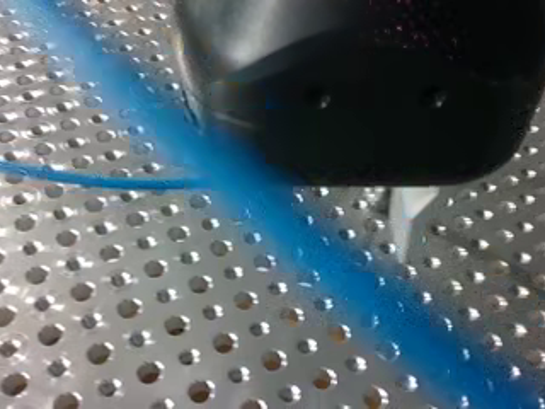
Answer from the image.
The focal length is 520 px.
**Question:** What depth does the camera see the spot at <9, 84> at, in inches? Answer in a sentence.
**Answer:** Relative to the camera, the spot at <9, 84> sits at a depth of 11.1 in.

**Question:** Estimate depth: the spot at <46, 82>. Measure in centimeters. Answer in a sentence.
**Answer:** The estimated depth of the spot at <46, 82> from the camera is 28.7 cm.

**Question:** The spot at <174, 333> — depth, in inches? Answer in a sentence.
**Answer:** The spot at <174, 333> appears at a camera distance of 8.0 in.

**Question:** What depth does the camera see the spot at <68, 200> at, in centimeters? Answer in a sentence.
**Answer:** Relative to the camera, the spot at <68, 200> sits at a depth of 23.6 cm.

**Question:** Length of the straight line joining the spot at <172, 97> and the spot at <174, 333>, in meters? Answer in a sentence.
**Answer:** The real-world distance between the spot at <172, 97> and the spot at <174, 333> is approximately 0.138 m.

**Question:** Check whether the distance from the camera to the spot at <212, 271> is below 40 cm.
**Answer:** yep

